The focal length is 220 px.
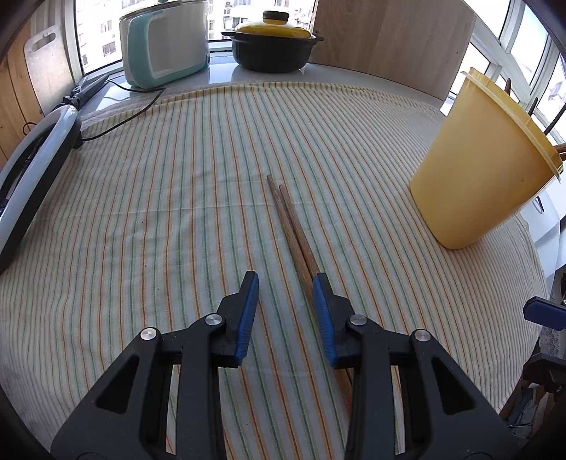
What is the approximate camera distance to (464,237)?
14.5 cm

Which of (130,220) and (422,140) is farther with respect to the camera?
(422,140)

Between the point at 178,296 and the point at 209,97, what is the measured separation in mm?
248

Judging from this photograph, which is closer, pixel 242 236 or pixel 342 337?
pixel 342 337

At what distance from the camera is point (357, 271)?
0.471ft

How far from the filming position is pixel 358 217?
17.0 cm

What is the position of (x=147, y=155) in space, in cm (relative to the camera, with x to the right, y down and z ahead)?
(-13.2, -6.6, 17.5)

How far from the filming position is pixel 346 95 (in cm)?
30.4

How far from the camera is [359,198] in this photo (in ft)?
0.594

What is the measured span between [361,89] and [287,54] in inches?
5.92

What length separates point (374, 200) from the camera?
183 mm

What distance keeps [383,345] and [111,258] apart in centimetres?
16.8

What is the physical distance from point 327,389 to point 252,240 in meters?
0.108

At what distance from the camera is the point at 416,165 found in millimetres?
228

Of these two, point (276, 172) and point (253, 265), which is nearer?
point (253, 265)

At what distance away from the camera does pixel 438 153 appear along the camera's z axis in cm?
14.8

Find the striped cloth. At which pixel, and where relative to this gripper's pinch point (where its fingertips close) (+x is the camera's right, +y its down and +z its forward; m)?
[177,212], offset (-0.078, -0.043, 0.017)

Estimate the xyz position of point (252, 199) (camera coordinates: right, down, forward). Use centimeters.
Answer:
(-2.4, -1.9, 16.4)

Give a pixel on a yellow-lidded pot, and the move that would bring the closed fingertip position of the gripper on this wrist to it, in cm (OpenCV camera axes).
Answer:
(272, 43), offset (-1.8, -33.3, 14.0)
